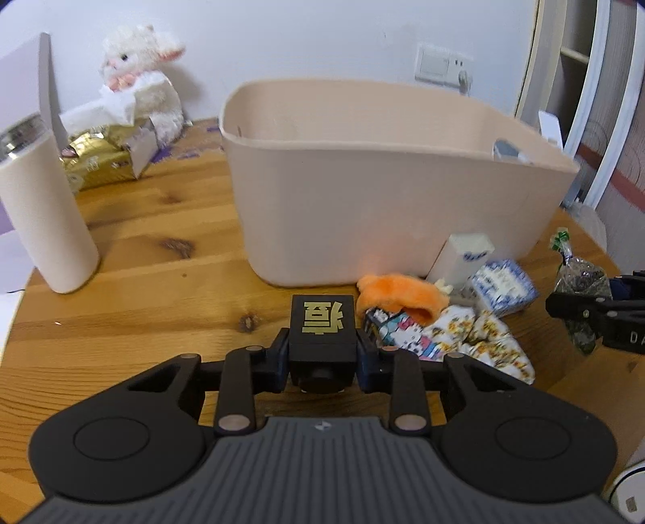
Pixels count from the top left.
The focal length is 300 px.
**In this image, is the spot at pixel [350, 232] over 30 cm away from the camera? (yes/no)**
no

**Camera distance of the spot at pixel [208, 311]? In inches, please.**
8.1

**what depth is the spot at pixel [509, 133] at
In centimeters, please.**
27.4

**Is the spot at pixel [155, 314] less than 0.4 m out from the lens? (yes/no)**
yes

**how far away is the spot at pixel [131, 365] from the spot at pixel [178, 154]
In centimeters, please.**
34.0

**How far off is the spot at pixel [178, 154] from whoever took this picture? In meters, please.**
0.395

